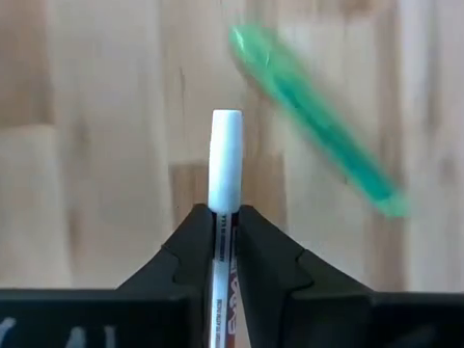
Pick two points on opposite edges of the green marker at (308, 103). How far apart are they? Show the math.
Physical size ≈ 9.0 cm
Edge pixels: (234, 25), (406, 207)
Size in pixels = √((406 − 234)² + (207 − 25)²) = 250 px
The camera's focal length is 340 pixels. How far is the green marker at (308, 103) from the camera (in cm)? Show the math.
Depth = focal length × physical size / size in pixels = 340 × 9.0 / 250 = 12.2 cm
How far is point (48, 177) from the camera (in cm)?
13.0
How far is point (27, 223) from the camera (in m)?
0.132
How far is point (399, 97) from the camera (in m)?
0.118
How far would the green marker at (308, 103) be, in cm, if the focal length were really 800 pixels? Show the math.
Depth = focal length × physical size / size in pixels = 800 × 9.0 / 250 = 28.8 cm
